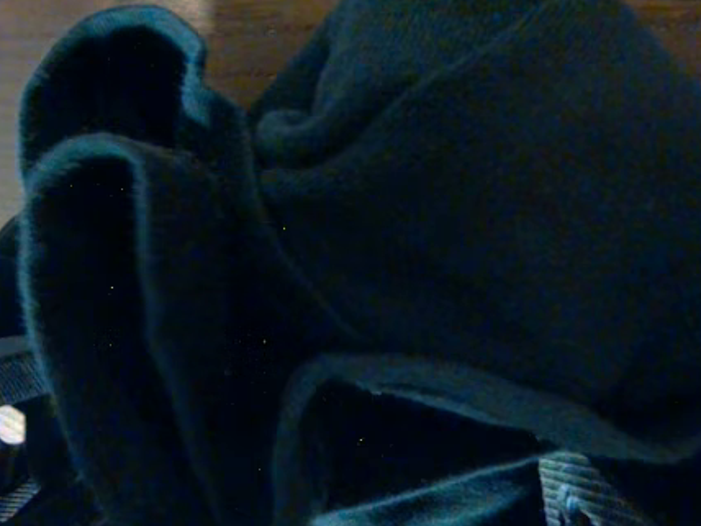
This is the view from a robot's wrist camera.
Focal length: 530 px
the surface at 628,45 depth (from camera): 7.2 centimetres
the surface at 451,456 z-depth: 8.3 centimetres
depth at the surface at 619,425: 7.7 centimetres
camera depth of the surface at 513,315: 8.0 centimetres
